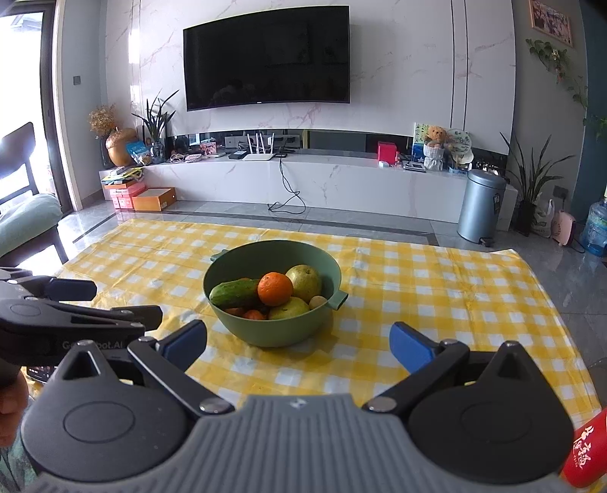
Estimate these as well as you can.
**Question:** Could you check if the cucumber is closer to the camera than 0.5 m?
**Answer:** yes

